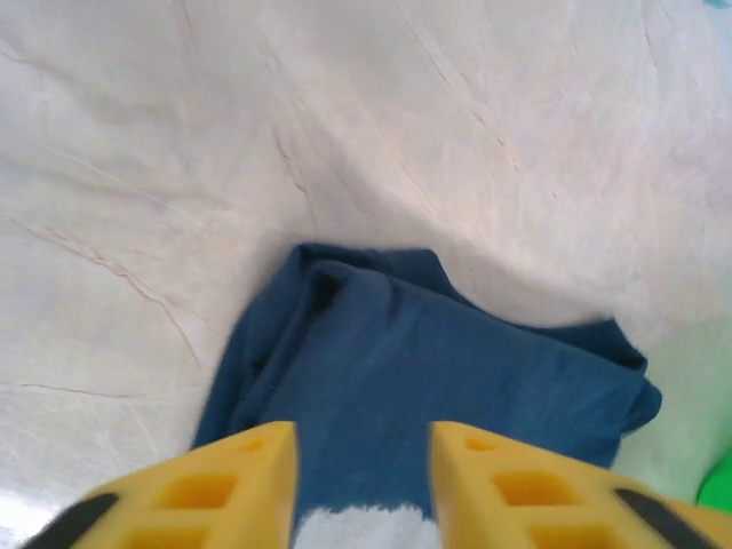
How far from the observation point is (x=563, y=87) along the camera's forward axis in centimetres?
19.8

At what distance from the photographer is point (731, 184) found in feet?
0.94

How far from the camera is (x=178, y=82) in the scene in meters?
0.13

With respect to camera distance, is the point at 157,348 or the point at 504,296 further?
the point at 504,296

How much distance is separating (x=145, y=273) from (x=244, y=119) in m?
0.06

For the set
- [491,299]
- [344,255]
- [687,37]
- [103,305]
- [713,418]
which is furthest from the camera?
[713,418]

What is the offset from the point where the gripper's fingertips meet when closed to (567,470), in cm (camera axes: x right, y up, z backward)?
(3.1, 0.5, 2.4)

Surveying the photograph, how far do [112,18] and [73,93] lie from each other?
0.02m

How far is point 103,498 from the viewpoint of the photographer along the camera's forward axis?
0.06m

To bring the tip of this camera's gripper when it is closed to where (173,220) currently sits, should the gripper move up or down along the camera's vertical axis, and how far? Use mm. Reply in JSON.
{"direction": "up", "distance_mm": 52}

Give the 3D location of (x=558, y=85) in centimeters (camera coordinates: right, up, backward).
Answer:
(8.8, 8.4, -19.6)

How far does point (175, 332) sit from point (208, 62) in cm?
8.3

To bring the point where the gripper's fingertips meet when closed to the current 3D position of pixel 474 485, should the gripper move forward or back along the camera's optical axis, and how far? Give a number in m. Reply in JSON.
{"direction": "back", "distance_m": 0.027}

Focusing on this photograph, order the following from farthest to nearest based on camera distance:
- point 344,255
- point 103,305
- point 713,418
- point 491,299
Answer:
point 713,418 > point 491,299 > point 344,255 > point 103,305

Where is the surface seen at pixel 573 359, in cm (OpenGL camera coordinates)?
(10.8, -4.2, -22.4)

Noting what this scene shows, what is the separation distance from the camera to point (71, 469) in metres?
0.14

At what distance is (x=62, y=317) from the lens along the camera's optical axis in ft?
0.42

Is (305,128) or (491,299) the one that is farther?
(491,299)

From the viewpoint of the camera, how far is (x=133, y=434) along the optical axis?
14.6 cm

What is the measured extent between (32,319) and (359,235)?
0.344ft

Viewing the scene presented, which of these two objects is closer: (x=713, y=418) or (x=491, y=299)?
(x=491, y=299)

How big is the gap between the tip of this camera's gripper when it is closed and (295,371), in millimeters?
61

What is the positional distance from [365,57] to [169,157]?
73 mm

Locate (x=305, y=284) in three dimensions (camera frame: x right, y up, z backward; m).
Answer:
(-0.018, -0.003, -0.154)

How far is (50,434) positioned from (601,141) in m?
0.25

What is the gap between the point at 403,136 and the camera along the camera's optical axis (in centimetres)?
16.6

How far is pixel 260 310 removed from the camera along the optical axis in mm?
154
